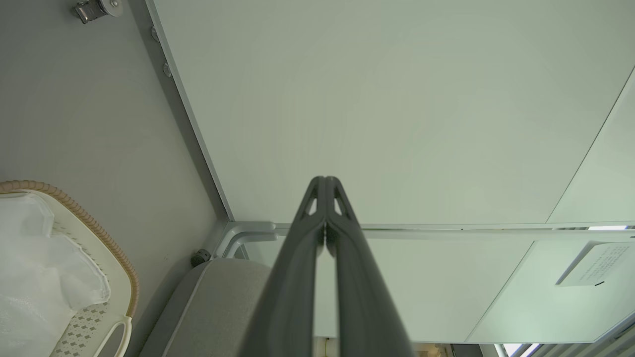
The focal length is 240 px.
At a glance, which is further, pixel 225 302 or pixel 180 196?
pixel 180 196

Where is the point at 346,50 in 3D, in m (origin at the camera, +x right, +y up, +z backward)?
(0.066, 0.276, -0.556)

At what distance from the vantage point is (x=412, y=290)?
1116mm

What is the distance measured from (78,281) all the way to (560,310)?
6.041 ft

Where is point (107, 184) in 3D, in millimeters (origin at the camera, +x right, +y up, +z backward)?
(-453, -31, -506)

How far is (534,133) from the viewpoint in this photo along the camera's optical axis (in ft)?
2.04

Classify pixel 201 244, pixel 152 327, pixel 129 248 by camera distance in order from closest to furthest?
pixel 129 248, pixel 152 327, pixel 201 244

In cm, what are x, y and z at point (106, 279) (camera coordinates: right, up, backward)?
(-36.2, -18.7, -39.7)

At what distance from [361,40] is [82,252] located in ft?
2.15

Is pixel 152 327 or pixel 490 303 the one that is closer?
pixel 152 327

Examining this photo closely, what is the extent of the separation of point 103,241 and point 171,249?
15.16 inches

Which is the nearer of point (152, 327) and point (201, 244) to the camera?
point (152, 327)

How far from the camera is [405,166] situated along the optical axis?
0.73 m

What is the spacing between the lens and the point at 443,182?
0.75 metres

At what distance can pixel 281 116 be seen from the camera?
667mm

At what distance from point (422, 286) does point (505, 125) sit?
0.79m

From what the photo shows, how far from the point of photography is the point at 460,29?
503mm

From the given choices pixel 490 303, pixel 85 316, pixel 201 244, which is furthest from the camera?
pixel 490 303

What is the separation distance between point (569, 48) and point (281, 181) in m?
0.80

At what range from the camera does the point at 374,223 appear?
0.89m

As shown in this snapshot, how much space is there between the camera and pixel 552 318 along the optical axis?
1.18m

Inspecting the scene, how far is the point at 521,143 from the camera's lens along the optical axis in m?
0.64

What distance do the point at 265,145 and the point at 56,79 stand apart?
1.494ft
